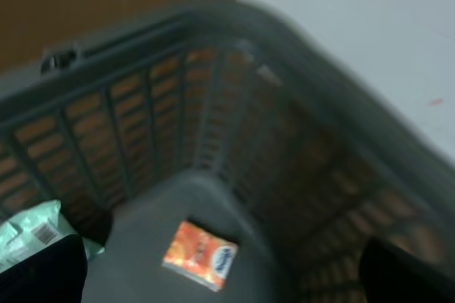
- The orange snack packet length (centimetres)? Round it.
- ~8cm.
